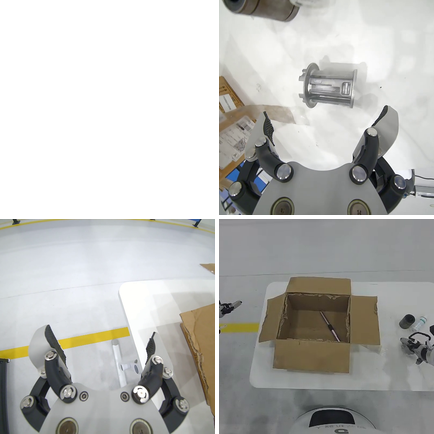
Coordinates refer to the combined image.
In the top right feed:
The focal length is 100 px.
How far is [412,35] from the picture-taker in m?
0.094

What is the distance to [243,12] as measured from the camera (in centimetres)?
8.1

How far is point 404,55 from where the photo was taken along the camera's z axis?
104mm

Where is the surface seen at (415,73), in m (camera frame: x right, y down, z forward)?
(0.099, -0.037, 0.108)

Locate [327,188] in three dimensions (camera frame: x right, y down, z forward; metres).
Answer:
(0.000, 0.043, 0.054)

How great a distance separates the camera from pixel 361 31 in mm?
109

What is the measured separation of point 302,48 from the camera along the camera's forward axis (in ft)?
0.479

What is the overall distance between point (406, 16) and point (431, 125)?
5.16 inches

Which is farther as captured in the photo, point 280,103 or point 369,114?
point 280,103

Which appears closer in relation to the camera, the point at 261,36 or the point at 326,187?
the point at 326,187

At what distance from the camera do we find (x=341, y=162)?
23.8 cm

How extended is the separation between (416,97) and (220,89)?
0.424m

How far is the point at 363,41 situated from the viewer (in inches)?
4.46

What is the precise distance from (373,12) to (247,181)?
183 mm

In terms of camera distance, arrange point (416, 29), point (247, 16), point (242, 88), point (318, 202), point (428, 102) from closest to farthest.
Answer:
point (318, 202) → point (416, 29) → point (428, 102) → point (247, 16) → point (242, 88)

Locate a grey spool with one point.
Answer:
(328, 86)

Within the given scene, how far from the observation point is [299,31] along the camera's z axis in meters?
0.136

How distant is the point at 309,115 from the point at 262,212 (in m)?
0.166
